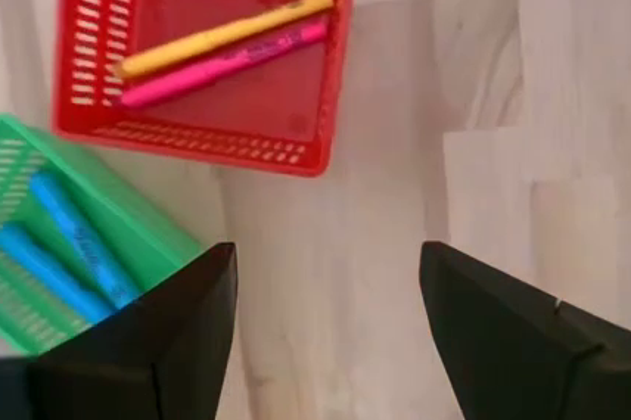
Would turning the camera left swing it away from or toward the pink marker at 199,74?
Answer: toward
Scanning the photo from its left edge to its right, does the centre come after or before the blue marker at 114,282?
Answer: after
